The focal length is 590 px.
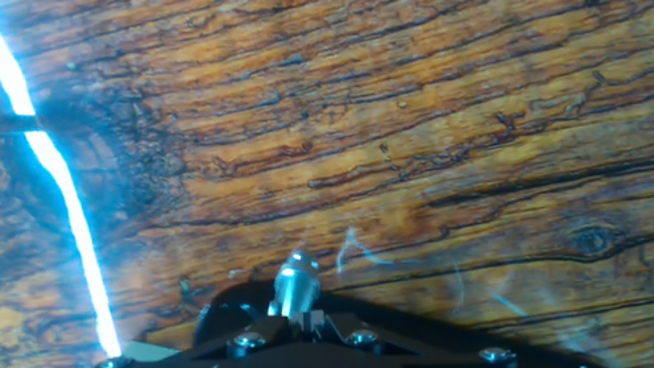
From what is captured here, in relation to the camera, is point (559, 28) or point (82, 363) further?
point (82, 363)

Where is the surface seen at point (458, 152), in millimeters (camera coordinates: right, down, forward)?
(93, -23, 424)

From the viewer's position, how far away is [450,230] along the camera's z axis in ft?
1.407

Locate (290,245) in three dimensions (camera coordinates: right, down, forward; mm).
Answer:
(-26, 45, 432)

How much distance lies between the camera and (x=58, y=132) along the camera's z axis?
0.429 m

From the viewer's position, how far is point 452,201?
1.401ft

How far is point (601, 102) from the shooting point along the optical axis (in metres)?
0.419

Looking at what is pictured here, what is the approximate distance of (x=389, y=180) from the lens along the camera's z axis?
0.427m

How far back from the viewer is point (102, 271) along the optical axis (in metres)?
0.437

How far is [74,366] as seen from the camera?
17.44 inches

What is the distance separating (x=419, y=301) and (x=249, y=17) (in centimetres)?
23.7

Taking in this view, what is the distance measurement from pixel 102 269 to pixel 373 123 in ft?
0.736

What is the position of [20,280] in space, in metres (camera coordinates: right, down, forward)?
(-0.224, 0.070, 0.438)

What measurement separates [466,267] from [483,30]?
16.8 centimetres

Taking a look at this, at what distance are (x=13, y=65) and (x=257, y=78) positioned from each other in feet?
0.579

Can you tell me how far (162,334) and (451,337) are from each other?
207mm

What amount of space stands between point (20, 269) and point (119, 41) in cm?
18.2

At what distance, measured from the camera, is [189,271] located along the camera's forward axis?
435 millimetres

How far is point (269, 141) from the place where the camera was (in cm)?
42.6
